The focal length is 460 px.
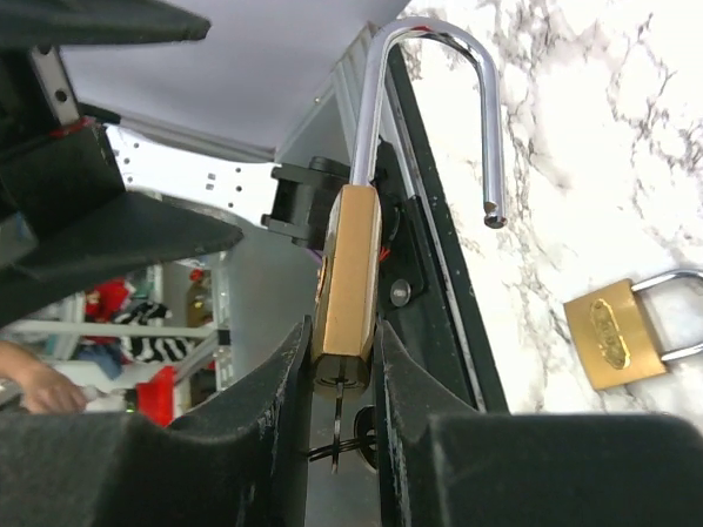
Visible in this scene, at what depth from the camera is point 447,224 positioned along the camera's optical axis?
18.75 inches

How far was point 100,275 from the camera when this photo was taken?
0.203 metres

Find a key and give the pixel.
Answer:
[336,427]

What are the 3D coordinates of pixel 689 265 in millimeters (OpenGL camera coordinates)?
(220, -1, -292)

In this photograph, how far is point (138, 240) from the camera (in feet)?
0.689

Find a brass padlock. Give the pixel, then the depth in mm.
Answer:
(346,277), 108 mm

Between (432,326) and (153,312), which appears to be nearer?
(432,326)

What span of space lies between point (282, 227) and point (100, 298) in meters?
1.831

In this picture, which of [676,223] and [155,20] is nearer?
[155,20]

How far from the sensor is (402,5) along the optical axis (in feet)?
1.968

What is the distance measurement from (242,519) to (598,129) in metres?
0.382

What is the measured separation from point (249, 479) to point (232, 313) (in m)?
0.842

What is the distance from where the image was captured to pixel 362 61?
24.99 inches

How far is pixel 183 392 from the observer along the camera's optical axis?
3.366 ft

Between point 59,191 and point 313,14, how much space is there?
49.8cm

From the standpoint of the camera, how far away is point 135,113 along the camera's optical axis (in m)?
0.704

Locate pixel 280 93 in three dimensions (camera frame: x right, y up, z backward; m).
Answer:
(-0.109, 0.262, -0.714)

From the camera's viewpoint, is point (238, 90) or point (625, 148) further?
point (238, 90)

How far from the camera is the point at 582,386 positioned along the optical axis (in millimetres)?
338
